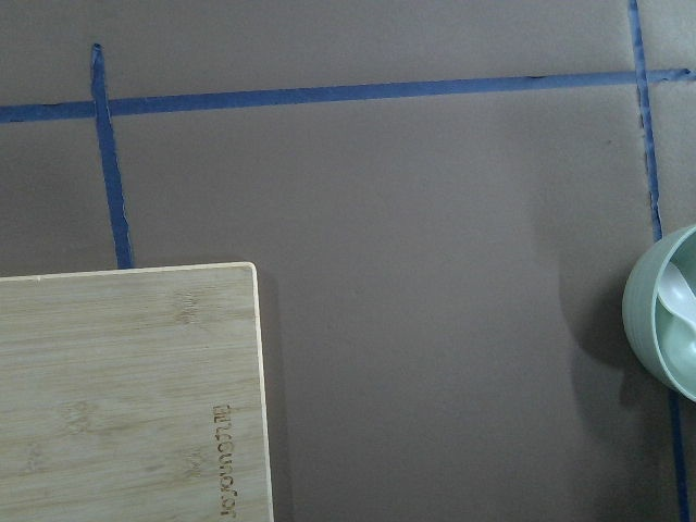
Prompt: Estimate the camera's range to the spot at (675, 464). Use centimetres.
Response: roughly 41.5 centimetres

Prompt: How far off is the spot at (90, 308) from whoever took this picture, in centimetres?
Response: roughly 29.1 centimetres

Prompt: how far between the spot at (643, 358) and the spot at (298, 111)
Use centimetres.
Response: roughly 30.1 centimetres

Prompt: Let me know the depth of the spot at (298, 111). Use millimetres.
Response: roughly 335 millimetres

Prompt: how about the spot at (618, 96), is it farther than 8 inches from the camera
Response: yes

